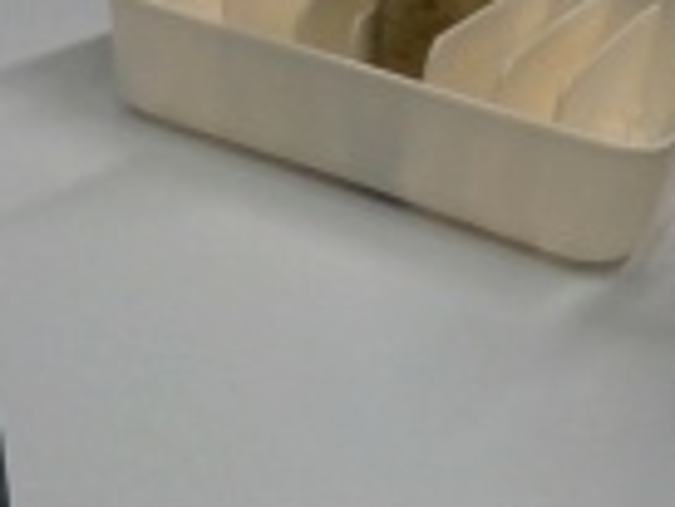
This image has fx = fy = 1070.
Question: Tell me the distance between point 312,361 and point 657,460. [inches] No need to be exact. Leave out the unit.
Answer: 4

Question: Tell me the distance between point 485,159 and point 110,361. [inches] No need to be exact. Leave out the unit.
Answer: 6

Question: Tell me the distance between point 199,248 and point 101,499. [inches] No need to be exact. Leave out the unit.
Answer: 5

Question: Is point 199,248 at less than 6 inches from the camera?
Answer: no

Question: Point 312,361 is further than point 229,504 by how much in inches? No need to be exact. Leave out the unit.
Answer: 2

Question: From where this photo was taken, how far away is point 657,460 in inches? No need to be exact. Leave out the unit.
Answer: 11

